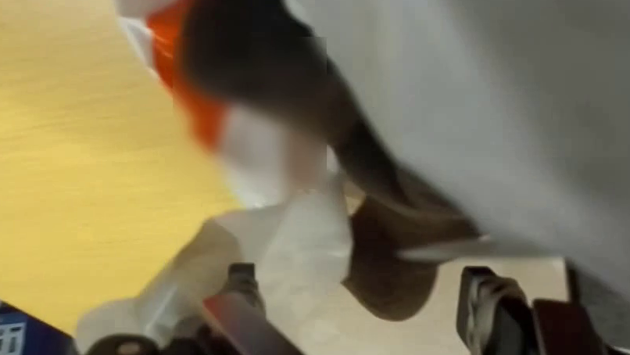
[request] i need the depth for the point at (x=137, y=175)
(Unit: inches) Roughly is fine.
[reply] I'd estimate 14 inches.
[request] Give me the direct distance from the point at (x=47, y=245) to the point at (x=137, y=175). (Unit: inches) Roughly is fine.
[reply] Around 6 inches, point to point.
[request] Does the point at (x=64, y=38) sit beyond the 5.1 inches mark from the camera? True or false?
[reply] true
[request] checking depth order, the point at (x=43, y=266) or the point at (x=56, y=95) nearer the camera?
[reply] That would be the point at (x=56, y=95).
